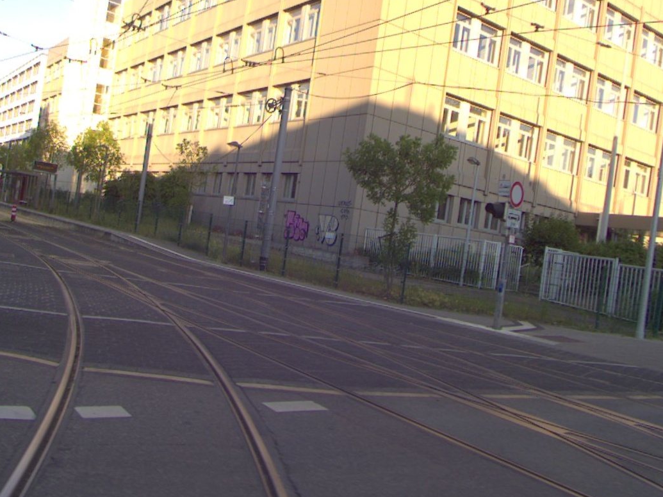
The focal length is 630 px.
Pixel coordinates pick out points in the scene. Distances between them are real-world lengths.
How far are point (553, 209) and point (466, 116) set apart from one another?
31.9ft

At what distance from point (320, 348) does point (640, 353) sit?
9407mm

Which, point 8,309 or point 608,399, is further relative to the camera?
point 608,399

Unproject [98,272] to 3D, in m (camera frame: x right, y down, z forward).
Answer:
(-5.68, 0.57, 14.91)

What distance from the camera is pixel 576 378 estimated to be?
10.6 meters

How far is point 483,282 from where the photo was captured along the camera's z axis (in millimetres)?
27102

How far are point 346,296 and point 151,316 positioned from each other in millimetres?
10517

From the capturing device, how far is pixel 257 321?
1095 cm

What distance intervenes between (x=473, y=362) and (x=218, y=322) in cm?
407

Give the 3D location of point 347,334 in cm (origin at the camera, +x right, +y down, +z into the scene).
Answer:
(25, 145, 1123)

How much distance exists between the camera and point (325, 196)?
3394cm

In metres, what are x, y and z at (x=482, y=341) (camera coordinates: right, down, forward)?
(3.02, 1.81, 13.38)

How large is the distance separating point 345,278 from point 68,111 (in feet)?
182

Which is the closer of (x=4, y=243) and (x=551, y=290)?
(x=4, y=243)

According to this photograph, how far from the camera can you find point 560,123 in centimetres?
4233

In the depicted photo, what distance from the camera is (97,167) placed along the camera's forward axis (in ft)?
137

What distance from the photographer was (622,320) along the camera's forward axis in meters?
18.5

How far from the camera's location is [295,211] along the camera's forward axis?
35854 millimetres

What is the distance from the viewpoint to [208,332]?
9154 mm

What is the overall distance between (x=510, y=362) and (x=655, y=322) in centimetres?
1318

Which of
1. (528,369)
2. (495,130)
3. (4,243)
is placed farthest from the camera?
(495,130)

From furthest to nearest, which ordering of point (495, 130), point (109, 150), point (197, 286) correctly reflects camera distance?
1. point (109, 150)
2. point (495, 130)
3. point (197, 286)

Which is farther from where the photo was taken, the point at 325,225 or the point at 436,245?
the point at 325,225
